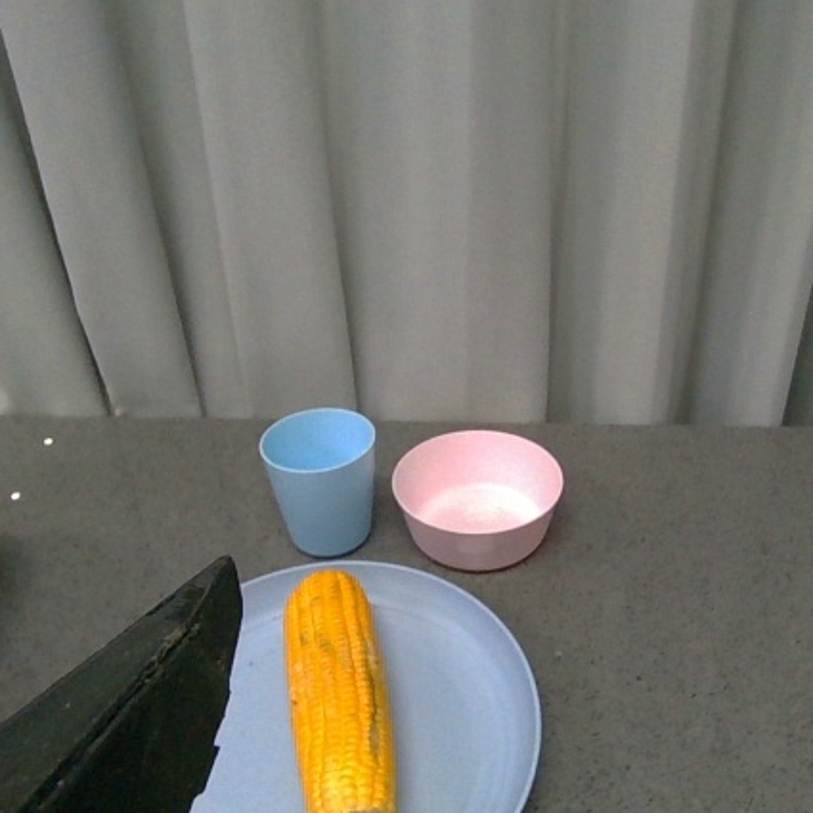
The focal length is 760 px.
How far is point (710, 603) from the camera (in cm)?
48.8
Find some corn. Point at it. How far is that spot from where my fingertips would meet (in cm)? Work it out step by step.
Where the fingertips would meet: pixel (535, 576), depth ~ 10.0 cm
Corn: pixel (335, 674), depth ~ 38.5 cm
Forward = object depth - fingertip depth = 38.5 - 10.0 = 28.5 cm
Right of the fingertips ~ -7.9 cm
Down from the fingertips ~ 11.4 cm
Distance = sqrt(forward**2 + right**2 + down**2) = sqrt(28.5**2 + (-7.9)**2 + 11.4**2) = 31.7 cm
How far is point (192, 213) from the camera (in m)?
0.610
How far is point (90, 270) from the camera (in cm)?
60.3
